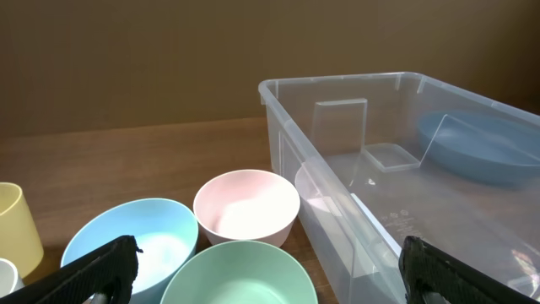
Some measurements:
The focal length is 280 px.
From the tips of the fingers, how far is it to the light blue bowl located at <156, 219>?
(A) 17.0 cm
(B) 39.1 cm
(C) 59.3 cm
(D) 25.8 cm
Answer:
D
how far do I still have to push forward to be even with the container located at <242, 271>
(A) 11.3 cm
(B) 7.7 cm
Answer:
A
33 cm forward along the gripper axis — would that still leave it short of the pale pink cup?
(A) Yes
(B) No
Answer:
B
Find the gripper displacement, left-right and up-down in the camera view, that aligns it with the container located at <242, 271>.
(A) 2.7 cm left and 14.4 cm down
(B) 2.7 cm left and 14.4 cm up
(C) 2.7 cm right and 14.4 cm down
(D) 2.7 cm right and 14.4 cm up
Answer:
A
From fingertips to the dark blue round bowl located at <484, 147>, what's the distance?
(A) 38.1 cm
(B) 20.4 cm
(C) 10.9 cm
(D) 71.0 cm
Answer:
A
The pale pink cup is on the left or the right of the end effector?
(A) right
(B) left
Answer:
B
